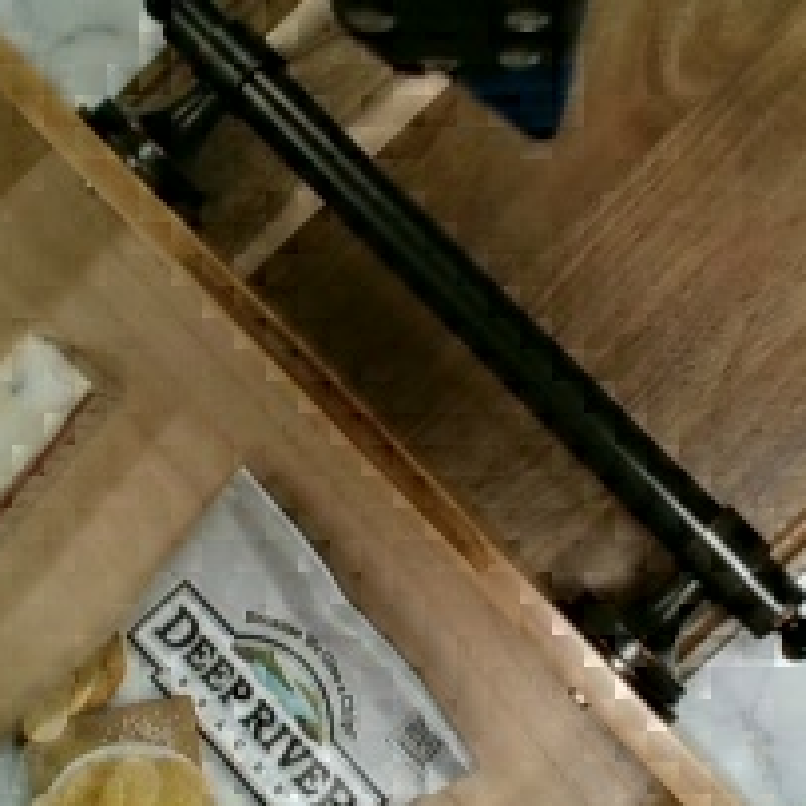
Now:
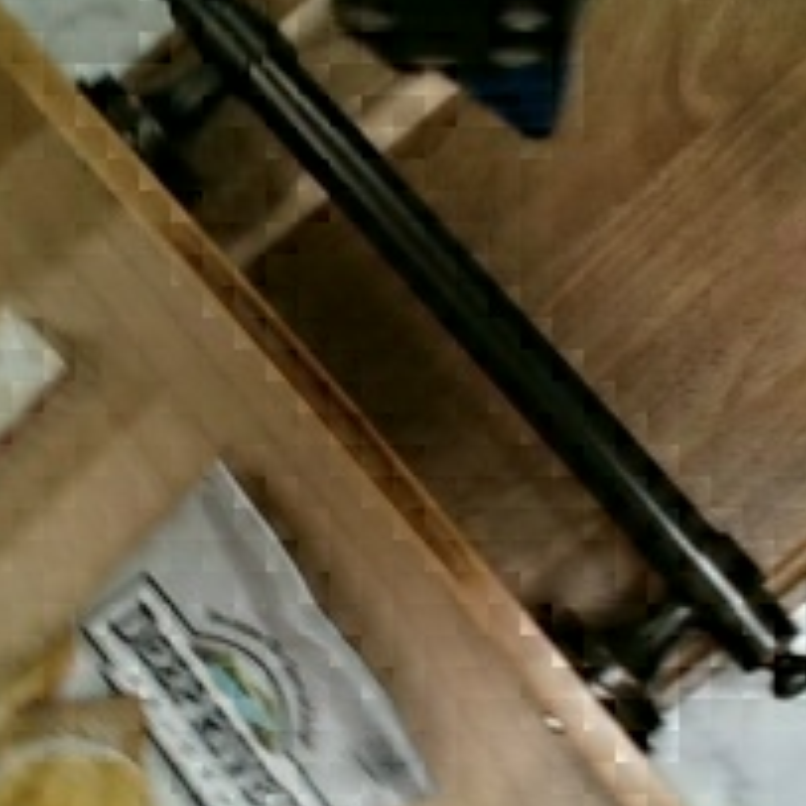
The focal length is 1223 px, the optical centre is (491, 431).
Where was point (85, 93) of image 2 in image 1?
[87, 121]
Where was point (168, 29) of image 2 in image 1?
[163, 48]
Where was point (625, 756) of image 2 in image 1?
[652, 726]
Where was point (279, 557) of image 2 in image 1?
[310, 558]
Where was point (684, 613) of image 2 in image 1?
[694, 585]
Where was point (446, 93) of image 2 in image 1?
[437, 90]
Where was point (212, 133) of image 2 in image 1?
[211, 148]
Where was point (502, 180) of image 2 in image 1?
[494, 175]
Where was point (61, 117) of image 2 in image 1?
[70, 156]
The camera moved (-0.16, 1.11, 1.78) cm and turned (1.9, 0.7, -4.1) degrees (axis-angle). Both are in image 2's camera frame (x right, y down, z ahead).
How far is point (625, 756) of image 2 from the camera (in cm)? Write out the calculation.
In image 1: (652, 726)
Lens distortion: small
Corrected for the turn = (652, 726) rotated by (-1.9, -0.7, 4.1) degrees = (615, 779)
Shift in y = 779 − 756 = 23 px
Pixels from centre = 779 − 431 = 348 px
Depth = (focal length × move down − pixels from centre × move ahead) / shift = (1223 × 1.11 − 348 × 1.78) / 23 = (1357.53 − 619.44) / 23 = 738.09 / 23 = 32.1 cm
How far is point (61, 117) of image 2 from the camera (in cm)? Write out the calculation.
In image 1: (70, 156)
Lens distortion: small
Corrected for the turn = (70, 156) rotated by (-1.9, -0.7, 4.1) degrees = (76, 167)
Shift in y = 167 − 117 = 50 px
Pixels from centre = 167 − 431 = -264 px
Depth = (focal length × move down − pixels from centre × move ahead) / shift = (1223 × 1.11 − (-264) × 1.78) / 50 = (1357.53 − (-469.92)) / 50 = 1827.45 / 50 = 36.5 cm
